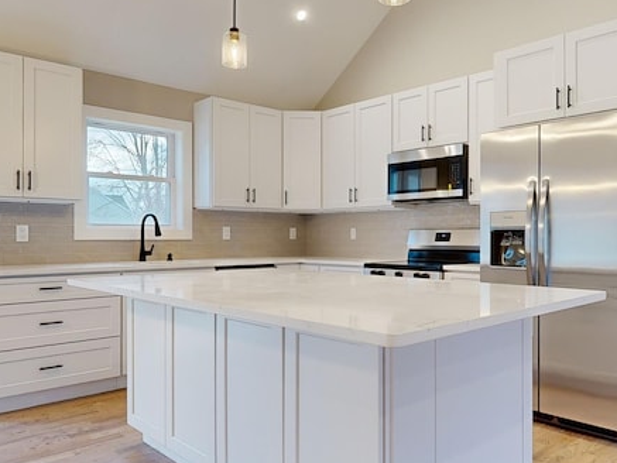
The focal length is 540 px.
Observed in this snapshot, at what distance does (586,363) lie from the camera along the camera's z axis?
2.80 metres

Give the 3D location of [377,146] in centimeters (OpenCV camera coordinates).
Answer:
(58, -71, 450)

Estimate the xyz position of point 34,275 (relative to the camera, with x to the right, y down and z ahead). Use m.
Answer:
(-1.68, 0.28, 3.51)

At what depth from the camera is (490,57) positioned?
13.4 feet

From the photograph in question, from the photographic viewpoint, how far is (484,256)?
327 centimetres

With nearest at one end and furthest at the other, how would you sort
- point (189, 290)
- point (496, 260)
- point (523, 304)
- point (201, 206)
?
point (523, 304) < point (189, 290) < point (496, 260) < point (201, 206)

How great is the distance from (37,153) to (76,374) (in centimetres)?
147

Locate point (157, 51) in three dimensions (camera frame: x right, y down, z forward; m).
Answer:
(-1.18, -1.41, 4.40)

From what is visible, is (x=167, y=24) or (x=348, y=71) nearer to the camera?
(x=167, y=24)

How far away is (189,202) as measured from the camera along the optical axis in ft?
15.9

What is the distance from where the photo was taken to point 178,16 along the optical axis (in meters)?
4.18

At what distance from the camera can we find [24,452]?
2797 millimetres

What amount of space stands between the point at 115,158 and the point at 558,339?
141 inches

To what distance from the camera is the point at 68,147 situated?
386cm

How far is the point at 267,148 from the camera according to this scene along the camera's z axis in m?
4.95

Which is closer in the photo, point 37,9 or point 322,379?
point 322,379

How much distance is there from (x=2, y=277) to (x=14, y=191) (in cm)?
59

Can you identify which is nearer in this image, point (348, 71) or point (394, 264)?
point (394, 264)

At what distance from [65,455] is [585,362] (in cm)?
269

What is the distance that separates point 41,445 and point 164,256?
1.99 meters

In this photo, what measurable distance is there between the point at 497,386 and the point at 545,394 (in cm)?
133

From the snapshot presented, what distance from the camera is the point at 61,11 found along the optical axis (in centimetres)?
383

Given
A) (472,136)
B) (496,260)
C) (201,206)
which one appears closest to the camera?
(496,260)
